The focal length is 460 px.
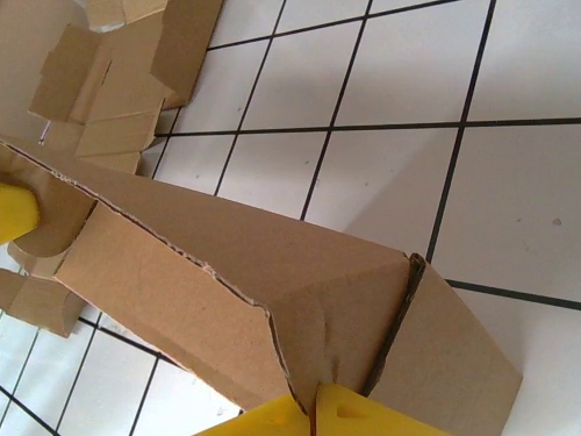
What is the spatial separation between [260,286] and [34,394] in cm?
47.4

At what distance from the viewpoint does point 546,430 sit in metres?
0.199

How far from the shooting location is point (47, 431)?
41.2 cm

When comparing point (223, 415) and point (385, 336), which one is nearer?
point (385, 336)

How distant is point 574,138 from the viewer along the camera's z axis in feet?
0.794

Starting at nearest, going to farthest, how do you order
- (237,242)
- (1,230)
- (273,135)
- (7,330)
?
(237,242) < (1,230) < (273,135) < (7,330)

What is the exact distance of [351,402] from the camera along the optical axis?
0.080m

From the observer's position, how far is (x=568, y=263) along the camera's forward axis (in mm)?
221

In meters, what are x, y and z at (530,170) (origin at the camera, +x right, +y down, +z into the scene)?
(0.132, -0.026, 0.250)

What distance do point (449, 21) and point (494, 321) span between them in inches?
8.26

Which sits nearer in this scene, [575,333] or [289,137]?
[575,333]

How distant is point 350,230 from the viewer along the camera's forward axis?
11.94 inches

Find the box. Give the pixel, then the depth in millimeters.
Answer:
(199, 255), 85 millimeters

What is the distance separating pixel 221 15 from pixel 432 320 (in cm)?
47.1

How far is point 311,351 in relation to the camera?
81mm

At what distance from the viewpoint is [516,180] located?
0.827 feet

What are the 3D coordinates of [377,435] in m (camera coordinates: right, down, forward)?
(0.013, 0.034, 0.069)

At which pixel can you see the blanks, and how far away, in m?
(129, 57), 0.592 m

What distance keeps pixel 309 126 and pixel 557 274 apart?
0.208m
